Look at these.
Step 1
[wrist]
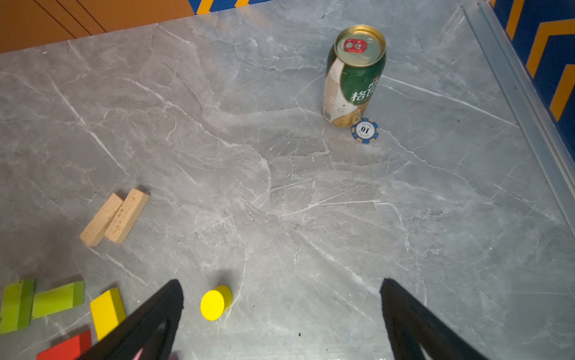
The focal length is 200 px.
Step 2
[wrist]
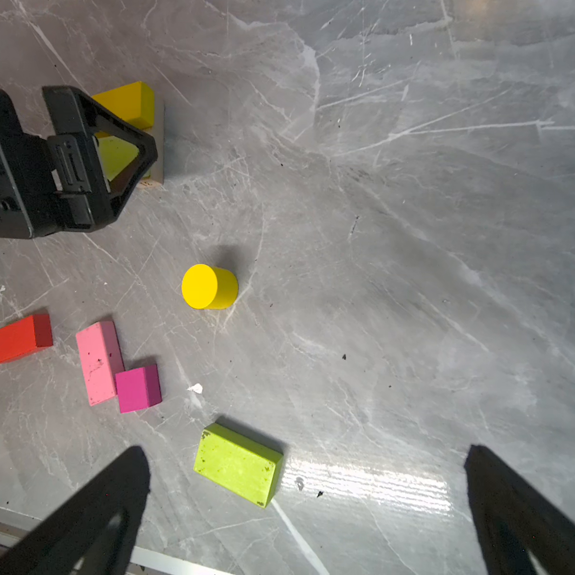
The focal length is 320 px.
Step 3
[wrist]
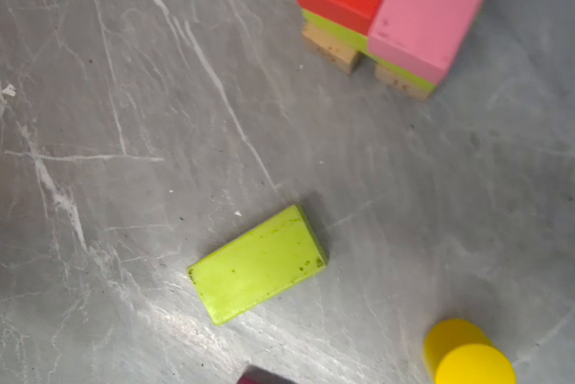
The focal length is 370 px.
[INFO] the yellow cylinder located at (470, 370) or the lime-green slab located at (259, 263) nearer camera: the yellow cylinder
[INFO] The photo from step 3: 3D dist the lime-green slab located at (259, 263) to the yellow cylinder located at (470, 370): 96 millimetres
